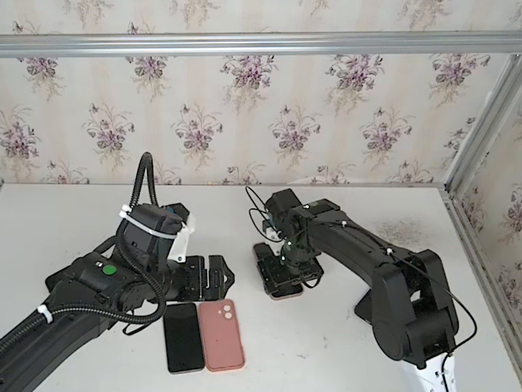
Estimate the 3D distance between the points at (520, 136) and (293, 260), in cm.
59.5
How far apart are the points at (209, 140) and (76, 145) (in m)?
0.327
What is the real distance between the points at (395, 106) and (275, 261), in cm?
49.4
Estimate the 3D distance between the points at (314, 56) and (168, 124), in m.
0.362
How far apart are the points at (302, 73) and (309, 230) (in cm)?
46.0
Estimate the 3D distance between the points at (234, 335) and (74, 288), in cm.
48.9
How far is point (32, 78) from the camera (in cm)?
109.2
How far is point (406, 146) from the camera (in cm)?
121.9
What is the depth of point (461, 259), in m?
1.116
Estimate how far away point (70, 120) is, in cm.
116.9
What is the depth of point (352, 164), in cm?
125.4
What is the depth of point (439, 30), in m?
1.002
